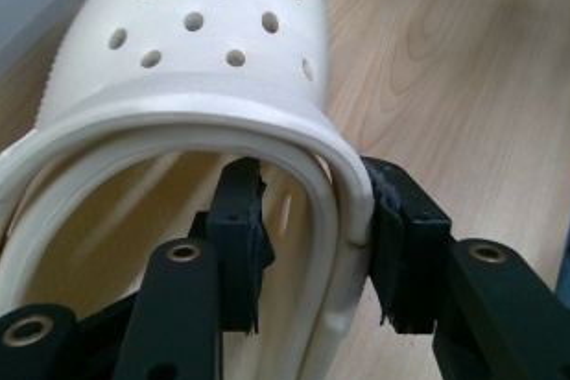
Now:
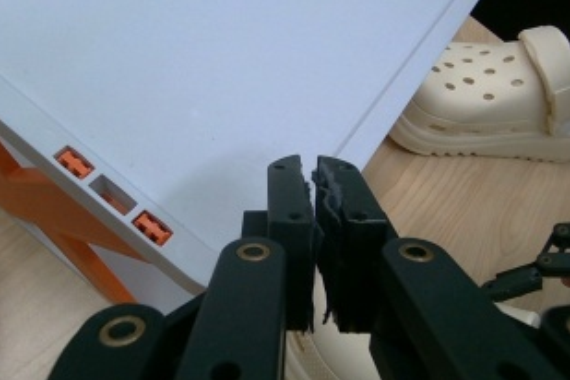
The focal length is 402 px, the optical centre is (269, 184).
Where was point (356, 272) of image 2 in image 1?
on the gripper
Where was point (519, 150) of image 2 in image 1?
out of view
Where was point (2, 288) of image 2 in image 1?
out of view
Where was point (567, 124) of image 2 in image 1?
out of view
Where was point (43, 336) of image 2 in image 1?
out of view
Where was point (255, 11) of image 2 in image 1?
out of view
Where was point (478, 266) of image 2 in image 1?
[372, 78]
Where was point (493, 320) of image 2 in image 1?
on the gripper
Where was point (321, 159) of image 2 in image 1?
moved
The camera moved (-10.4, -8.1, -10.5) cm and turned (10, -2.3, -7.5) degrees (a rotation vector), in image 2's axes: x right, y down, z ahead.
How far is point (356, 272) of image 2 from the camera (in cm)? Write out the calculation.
Same point in image 1: it moves with the camera, so can't triangulate
Depth: about 8.3 cm
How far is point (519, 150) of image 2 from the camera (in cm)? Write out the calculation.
Same point in image 1: out of view, so can't triangulate
Depth: about 39.3 cm
